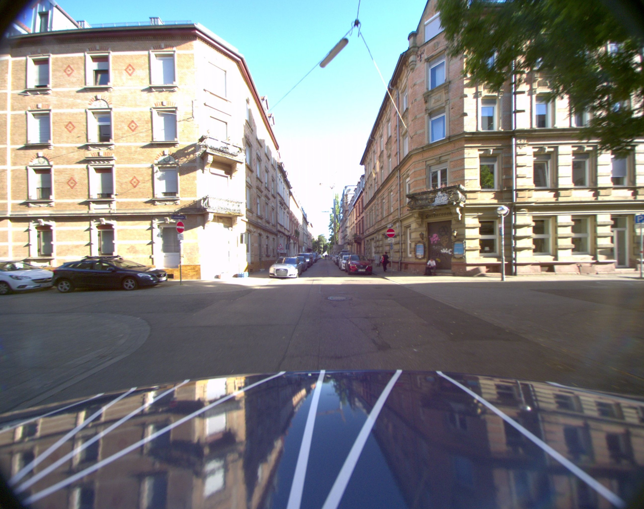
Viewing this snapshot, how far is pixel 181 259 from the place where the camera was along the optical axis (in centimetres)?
1349

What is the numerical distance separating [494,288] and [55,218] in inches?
921

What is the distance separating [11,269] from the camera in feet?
36.2

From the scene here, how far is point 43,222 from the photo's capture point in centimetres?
1348

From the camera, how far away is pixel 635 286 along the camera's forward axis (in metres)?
8.63

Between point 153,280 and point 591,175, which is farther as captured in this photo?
point 591,175

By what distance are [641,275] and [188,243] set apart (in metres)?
23.8

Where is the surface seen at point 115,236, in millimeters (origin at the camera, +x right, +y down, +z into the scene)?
(-12390, -1189, 13495)

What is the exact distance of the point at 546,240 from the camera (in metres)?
13.9

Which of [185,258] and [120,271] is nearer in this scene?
[120,271]

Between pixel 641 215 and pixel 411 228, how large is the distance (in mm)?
10757

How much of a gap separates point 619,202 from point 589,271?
4.31m

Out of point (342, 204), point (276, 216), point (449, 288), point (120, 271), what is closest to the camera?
point (449, 288)

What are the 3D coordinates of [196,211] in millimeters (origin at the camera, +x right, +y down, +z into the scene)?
(-7492, -2704, 13402)

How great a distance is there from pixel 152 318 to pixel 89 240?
1219cm

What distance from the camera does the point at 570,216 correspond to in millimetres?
13136

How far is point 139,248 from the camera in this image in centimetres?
1352

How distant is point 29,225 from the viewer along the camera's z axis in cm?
1356

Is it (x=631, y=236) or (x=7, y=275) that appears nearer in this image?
(x=7, y=275)

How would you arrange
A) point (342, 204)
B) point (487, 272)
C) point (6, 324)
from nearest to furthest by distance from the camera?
point (6, 324) < point (487, 272) < point (342, 204)

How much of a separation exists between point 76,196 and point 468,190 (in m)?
23.2

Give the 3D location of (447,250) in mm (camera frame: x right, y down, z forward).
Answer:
(7913, -434, 14414)

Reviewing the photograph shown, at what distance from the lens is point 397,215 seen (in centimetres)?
1847
